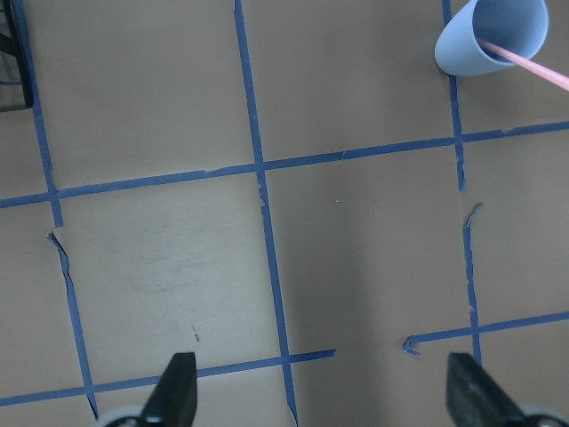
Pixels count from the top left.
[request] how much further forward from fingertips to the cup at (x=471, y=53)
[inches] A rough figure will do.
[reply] That'd be 11 in.
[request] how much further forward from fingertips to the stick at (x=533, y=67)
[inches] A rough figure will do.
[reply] That'd be 9 in.
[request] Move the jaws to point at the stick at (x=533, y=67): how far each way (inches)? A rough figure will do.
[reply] Adjust 8 in to the right and 7 in up.
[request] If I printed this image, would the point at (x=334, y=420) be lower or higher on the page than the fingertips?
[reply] The point at (x=334, y=420) is lower in the image.
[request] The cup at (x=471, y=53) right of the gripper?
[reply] Yep
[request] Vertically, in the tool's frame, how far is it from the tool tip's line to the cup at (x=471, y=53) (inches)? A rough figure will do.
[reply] Shift 7 in up to line up.
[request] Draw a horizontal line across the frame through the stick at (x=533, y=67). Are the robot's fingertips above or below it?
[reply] In the frame, the robot's fingertips are below the stick at (x=533, y=67).
